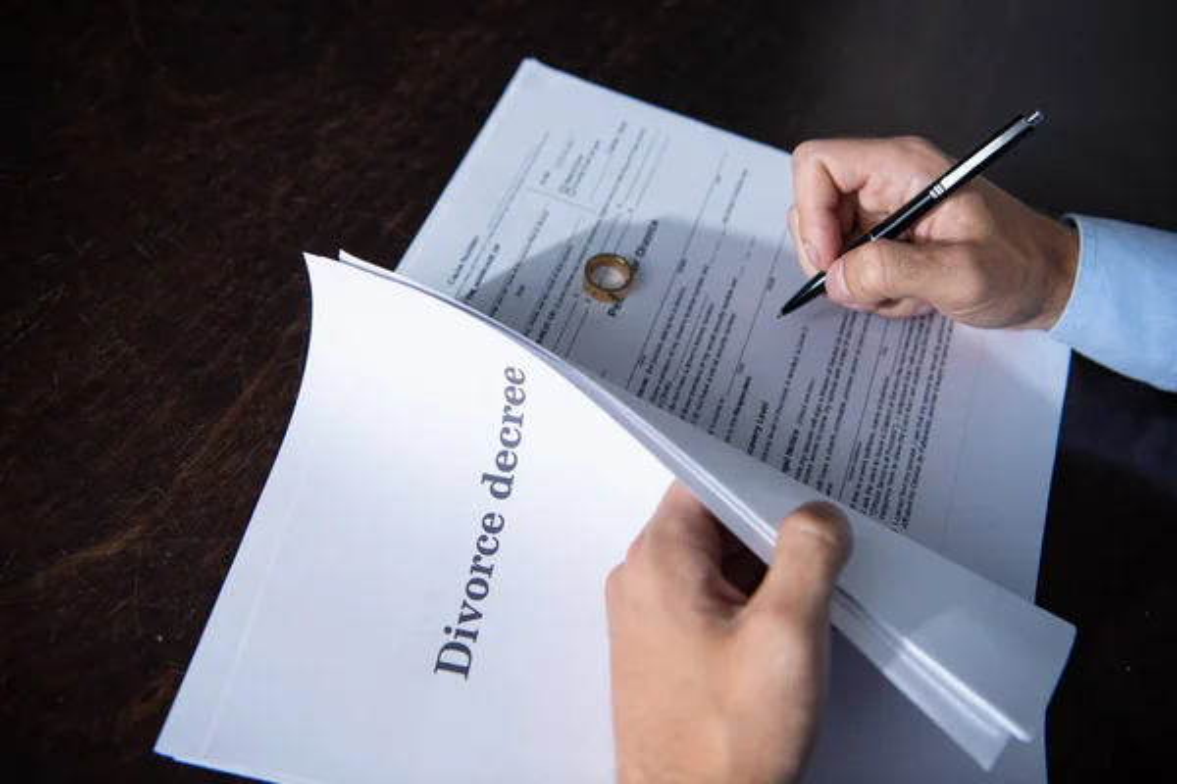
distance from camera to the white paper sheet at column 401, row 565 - 48.9cm
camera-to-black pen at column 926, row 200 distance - 53.2cm
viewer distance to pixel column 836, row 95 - 64.5cm
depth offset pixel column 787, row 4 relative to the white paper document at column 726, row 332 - 12.6cm
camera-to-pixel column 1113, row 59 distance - 67.1cm
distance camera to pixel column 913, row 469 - 52.7cm
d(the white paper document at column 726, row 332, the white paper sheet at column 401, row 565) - 16.5cm
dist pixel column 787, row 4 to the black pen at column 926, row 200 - 19.3cm
